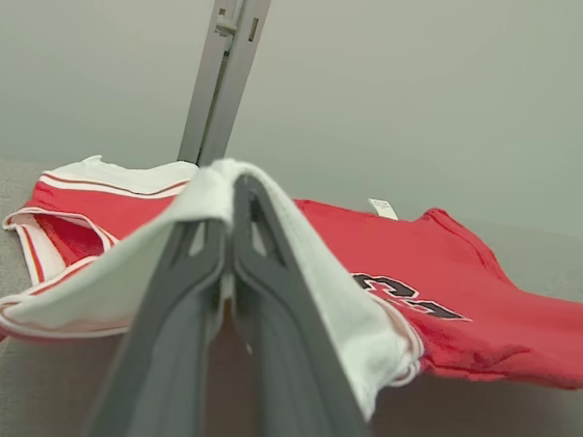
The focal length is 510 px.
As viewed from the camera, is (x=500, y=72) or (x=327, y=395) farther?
(x=500, y=72)

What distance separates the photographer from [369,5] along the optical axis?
2.494 feet

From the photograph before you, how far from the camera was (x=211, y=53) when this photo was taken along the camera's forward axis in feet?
2.378

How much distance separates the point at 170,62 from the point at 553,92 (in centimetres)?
69.3

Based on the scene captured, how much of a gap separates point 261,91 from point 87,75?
267 mm

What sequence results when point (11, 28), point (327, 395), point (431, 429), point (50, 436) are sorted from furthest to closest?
point (11, 28), point (431, 429), point (50, 436), point (327, 395)

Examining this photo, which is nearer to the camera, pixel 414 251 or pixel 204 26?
pixel 414 251

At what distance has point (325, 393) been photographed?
0.066m

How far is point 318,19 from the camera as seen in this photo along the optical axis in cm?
74.7

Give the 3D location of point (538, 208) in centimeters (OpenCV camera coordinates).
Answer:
(50.0, -2.6, 111.2)

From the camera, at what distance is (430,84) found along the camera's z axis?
0.869 m

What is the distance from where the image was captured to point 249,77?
2.503 ft

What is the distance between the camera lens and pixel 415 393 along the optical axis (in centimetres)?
34.3

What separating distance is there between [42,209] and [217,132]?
0.466 m

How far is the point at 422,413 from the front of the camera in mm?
331

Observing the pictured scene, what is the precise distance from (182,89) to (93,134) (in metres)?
0.154

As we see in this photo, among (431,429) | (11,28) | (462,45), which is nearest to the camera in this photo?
(431,429)

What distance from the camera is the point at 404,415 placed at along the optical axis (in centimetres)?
32.4

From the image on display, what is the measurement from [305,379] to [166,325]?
2.0cm

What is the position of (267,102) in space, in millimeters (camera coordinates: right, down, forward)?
(-36, -187, 793)

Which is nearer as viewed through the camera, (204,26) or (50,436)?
(50,436)

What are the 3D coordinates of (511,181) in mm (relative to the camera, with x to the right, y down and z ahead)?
(423, -77, 1046)

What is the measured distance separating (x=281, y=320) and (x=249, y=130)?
2.479ft
